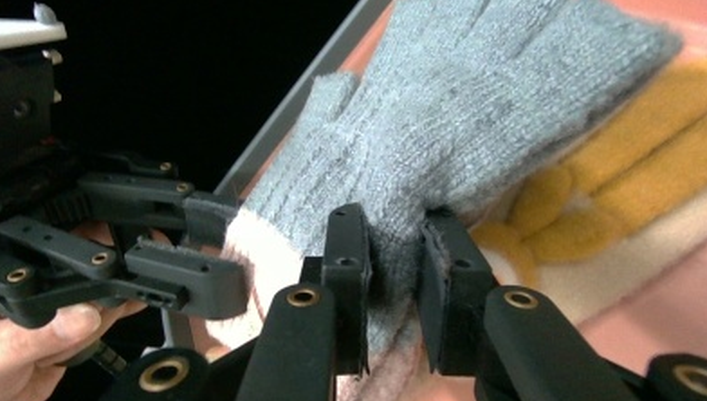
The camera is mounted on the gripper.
the surface at (695, 181) observed depth:
13.4 centimeters.
3D dist the surface at (695, 181) to the surface at (374, 149):
11.2 centimeters.
further back: the surface at (624, 347) or the surface at (285, 298):
The surface at (624, 347).
closest between the surface at (374, 149) and the surface at (321, 360):
The surface at (321, 360).
depth at the surface at (238, 302):
13.8 centimeters.
